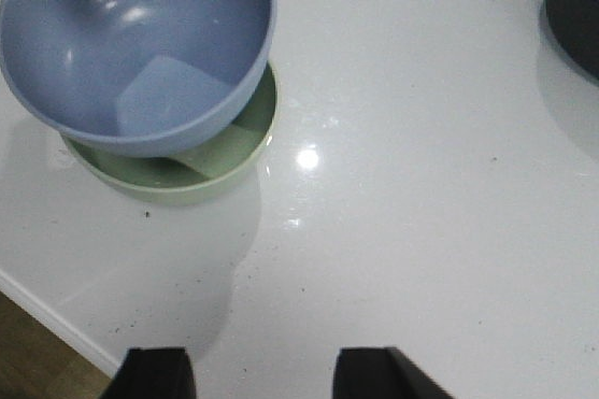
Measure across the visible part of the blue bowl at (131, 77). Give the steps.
Real span ≈ 12.3 cm
Opposite edges: (5, 78), (259, 78)
Span in the image = 259 − 5 = 254 px
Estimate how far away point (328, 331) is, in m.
0.324
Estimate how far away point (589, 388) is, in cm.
31.5
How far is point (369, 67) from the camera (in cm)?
40.6
